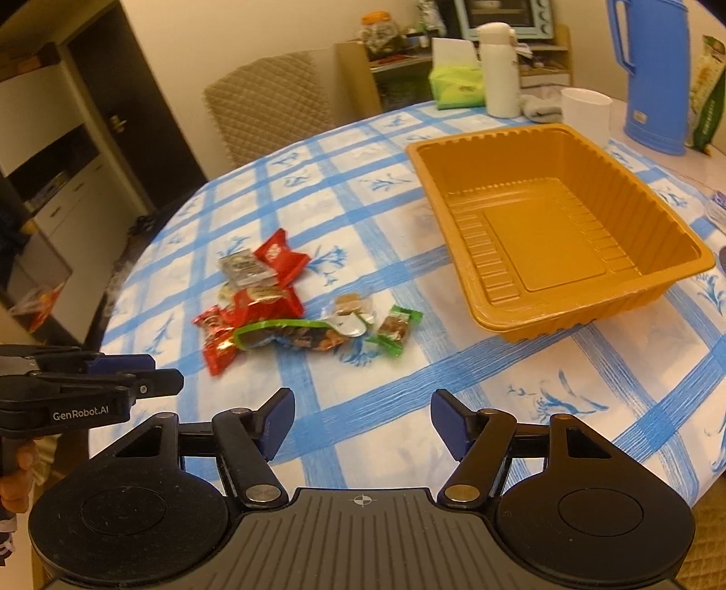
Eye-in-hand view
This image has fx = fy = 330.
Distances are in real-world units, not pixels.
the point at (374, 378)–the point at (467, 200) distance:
239 mm
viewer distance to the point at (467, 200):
363 mm
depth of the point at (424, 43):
919 mm
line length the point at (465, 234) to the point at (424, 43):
1078 mm
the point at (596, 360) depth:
207 mm
